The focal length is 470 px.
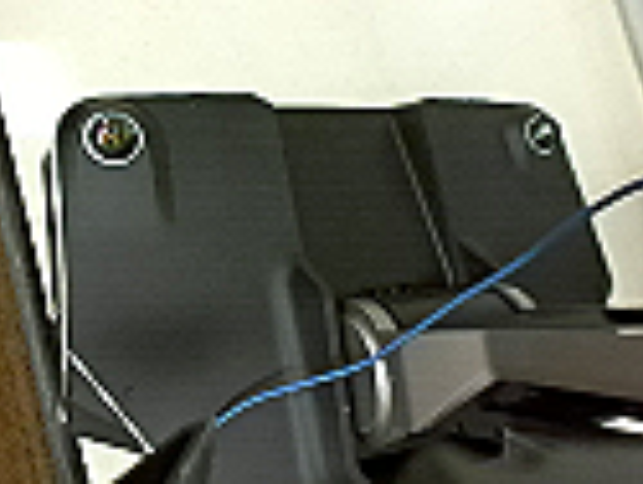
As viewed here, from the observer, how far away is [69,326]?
1.247 feet

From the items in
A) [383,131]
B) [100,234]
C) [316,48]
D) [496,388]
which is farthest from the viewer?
[316,48]

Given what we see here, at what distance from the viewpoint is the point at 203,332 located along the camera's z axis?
407mm

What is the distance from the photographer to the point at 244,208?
0.446m

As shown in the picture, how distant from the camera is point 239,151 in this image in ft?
1.513

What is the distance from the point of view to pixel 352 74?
2.971 feet

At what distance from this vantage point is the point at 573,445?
27.9 centimetres

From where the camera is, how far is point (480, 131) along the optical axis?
0.626 meters

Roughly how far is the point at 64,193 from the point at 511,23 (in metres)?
1.063

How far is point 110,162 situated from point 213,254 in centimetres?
12.7

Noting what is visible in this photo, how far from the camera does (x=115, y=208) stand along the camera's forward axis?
409mm

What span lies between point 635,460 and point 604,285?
45.9 centimetres

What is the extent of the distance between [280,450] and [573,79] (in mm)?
1131

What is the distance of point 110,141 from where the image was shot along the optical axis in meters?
0.418

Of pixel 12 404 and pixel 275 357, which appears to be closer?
pixel 275 357

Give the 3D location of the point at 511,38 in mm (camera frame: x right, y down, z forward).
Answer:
(425, -459, 1091)

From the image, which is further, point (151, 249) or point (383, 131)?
point (383, 131)

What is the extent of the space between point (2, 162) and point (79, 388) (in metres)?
0.427

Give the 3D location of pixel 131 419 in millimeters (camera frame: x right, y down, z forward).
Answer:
(-159, 148, 377)

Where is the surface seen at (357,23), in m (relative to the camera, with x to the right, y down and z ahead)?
(0.069, -0.431, 0.929)

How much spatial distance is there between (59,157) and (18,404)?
40.1 cm

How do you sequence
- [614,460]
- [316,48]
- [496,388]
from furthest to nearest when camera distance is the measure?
[316,48] → [496,388] → [614,460]

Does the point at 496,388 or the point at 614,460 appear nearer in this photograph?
the point at 614,460
